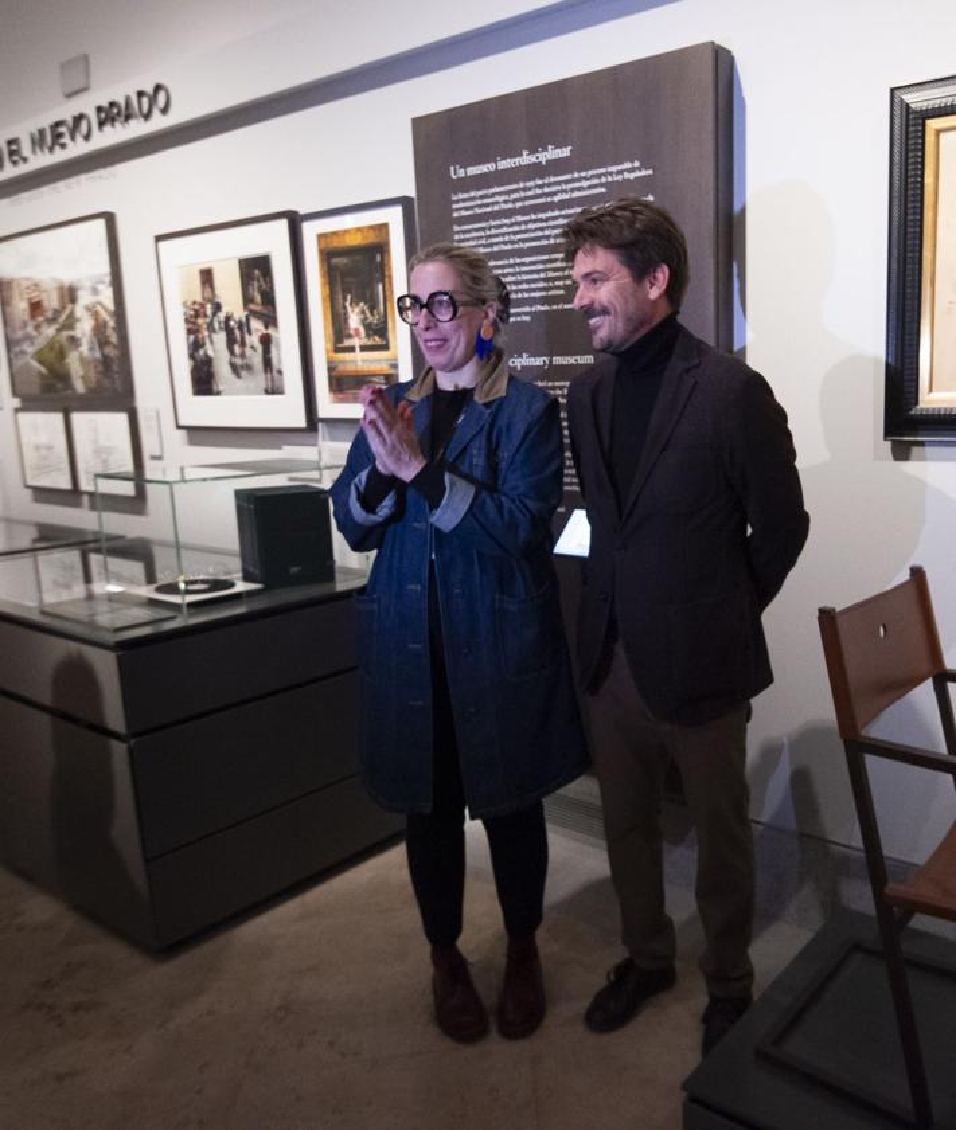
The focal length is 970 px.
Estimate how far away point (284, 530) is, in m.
2.83
